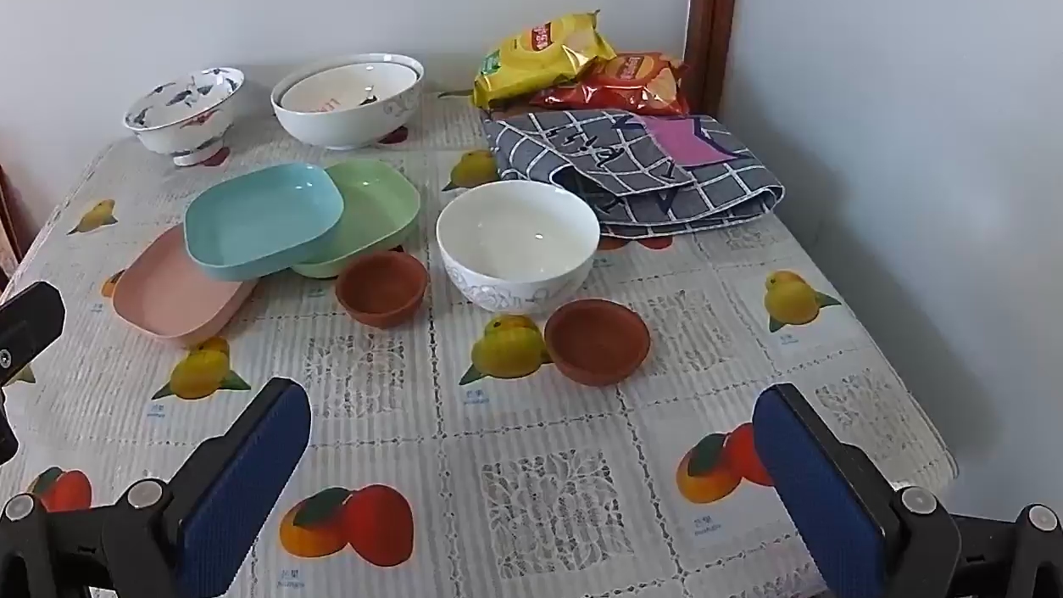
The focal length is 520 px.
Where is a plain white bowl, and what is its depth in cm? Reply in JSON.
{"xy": [517, 243], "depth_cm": 43.1}
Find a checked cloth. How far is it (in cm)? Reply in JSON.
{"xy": [631, 166], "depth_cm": 52.1}
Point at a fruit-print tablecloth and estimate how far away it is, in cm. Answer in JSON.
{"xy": [523, 505], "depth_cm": 28.1}
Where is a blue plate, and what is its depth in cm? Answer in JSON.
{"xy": [264, 215], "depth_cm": 43.7}
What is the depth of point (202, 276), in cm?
40.5
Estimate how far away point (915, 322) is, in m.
0.453
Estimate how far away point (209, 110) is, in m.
0.526
